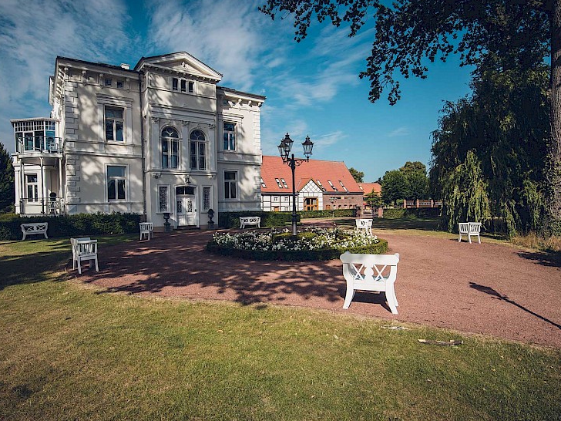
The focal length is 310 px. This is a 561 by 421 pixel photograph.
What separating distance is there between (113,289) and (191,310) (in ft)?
8.57

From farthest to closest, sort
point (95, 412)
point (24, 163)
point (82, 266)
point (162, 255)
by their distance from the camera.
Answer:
point (24, 163)
point (162, 255)
point (82, 266)
point (95, 412)

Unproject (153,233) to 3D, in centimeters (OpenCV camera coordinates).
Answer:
(-844, 150, 2037)

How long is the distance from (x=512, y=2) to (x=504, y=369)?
1666 centimetres

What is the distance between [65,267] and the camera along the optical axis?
30.5ft

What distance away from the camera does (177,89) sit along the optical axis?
2251 centimetres

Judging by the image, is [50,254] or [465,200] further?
[465,200]

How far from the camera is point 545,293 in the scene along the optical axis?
706 cm

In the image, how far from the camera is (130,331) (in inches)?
184

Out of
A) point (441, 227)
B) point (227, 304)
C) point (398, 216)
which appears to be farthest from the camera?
point (398, 216)

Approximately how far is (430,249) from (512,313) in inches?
304

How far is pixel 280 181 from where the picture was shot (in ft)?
154

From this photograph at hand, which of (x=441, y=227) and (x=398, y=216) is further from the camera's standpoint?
(x=398, y=216)

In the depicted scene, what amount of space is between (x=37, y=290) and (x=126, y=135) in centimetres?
1743

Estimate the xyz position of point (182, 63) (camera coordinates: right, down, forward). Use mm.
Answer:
(-7245, -10710, 22578)

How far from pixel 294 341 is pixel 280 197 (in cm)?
4185

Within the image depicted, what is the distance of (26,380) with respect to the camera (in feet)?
10.9

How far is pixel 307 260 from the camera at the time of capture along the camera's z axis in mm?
10279

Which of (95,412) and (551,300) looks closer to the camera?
(95,412)

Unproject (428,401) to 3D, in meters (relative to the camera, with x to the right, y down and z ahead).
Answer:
(1.41, 1.83, 3.11)

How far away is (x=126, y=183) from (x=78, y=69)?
25.9 ft

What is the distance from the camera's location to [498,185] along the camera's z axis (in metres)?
16.5

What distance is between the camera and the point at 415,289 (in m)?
7.23
